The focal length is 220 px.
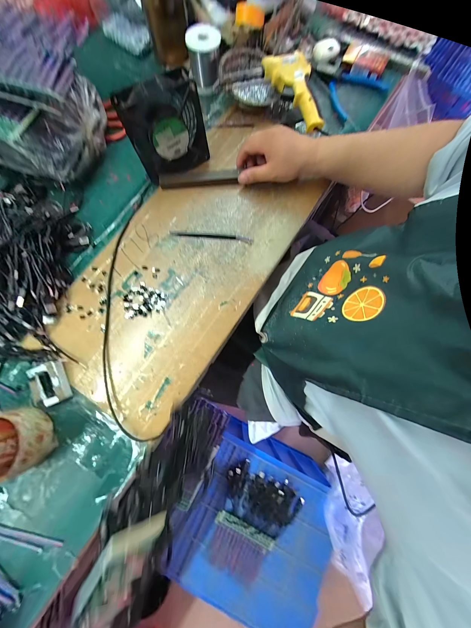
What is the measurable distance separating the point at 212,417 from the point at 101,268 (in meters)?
0.545

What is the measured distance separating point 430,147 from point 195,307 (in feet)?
1.499

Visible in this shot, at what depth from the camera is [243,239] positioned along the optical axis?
382mm

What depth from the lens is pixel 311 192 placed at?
404mm

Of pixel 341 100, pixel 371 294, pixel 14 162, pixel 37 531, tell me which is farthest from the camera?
pixel 341 100

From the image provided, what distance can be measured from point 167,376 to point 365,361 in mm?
260

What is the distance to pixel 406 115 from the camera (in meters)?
0.534

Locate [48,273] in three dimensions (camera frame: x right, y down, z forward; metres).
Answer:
(-0.289, -0.063, 0.338)

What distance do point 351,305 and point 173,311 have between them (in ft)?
0.837

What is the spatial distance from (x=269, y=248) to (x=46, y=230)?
36.5 cm

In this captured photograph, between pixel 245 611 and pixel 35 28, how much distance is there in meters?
1.353

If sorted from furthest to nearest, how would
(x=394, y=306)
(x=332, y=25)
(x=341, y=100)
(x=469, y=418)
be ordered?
1. (x=332, y=25)
2. (x=341, y=100)
3. (x=394, y=306)
4. (x=469, y=418)

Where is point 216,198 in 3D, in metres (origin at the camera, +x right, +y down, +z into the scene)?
(-0.034, -0.212, 0.400)

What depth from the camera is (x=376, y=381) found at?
18.9 centimetres

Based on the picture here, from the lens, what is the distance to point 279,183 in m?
0.389

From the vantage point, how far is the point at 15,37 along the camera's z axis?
338 mm

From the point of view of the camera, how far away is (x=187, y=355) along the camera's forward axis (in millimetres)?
334

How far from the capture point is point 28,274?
1.066 feet

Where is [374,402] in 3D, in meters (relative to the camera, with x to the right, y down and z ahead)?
(0.119, 0.076, 0.187)

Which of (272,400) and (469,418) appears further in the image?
(272,400)

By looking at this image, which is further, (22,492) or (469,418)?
(22,492)

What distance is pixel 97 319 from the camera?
1.138ft

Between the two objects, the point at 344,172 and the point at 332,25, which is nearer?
the point at 344,172
